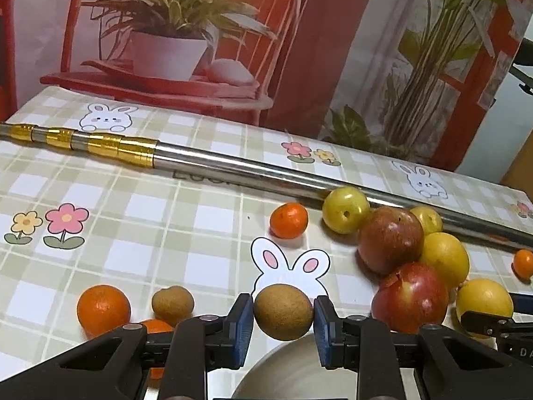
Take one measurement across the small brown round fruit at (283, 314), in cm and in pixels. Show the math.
Physical span ≈ 2.5 cm
Edge pixels: (283, 284), (283, 340)
Apparent span = 340 − 284 = 56 px
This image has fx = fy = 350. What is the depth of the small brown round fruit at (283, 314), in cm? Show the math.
Distance from the camera = focal length × physical span ÷ apparent span = 350 × 2.5 ÷ 56 = 15.6 cm
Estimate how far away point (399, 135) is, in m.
0.736
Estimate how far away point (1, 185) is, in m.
0.270
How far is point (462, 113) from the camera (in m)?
0.706
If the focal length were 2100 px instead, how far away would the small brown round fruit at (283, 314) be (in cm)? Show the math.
Distance from the camera = focal length × physical span ÷ apparent span = 2100 × 2.5 ÷ 56 = 93.8 cm
